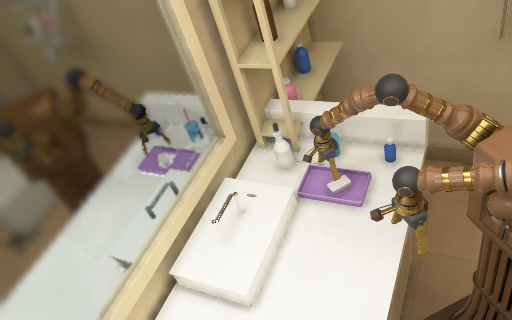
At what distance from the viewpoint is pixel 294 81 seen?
6.933 ft

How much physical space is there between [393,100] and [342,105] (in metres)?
0.175

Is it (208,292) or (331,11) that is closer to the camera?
(208,292)

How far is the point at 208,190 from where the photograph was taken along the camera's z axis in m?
1.746

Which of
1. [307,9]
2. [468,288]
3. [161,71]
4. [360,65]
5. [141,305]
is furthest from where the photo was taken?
[360,65]

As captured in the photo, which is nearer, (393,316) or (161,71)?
(161,71)

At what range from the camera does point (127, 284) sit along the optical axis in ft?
4.231

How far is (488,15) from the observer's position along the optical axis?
6.801ft

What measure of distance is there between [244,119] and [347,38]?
0.938 meters

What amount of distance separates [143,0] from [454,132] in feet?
3.248

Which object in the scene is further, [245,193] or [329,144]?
[245,193]

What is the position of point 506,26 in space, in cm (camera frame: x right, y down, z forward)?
(115.5, -61.6, 196.6)

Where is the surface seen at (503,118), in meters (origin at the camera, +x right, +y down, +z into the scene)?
(1.417, -0.238, 2.440)

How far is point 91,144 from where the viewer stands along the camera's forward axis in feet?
3.668

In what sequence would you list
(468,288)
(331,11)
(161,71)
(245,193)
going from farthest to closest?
(331,11)
(468,288)
(245,193)
(161,71)

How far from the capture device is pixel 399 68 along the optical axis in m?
2.475

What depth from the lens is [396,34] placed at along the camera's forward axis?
2.332m

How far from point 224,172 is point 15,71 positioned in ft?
3.386

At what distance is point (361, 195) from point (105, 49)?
1.032 metres

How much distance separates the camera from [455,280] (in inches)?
87.47

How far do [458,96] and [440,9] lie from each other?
55.3cm

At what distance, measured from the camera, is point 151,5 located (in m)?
1.257

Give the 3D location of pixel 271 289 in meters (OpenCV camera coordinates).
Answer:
(0.053, 0.439, 1.446)
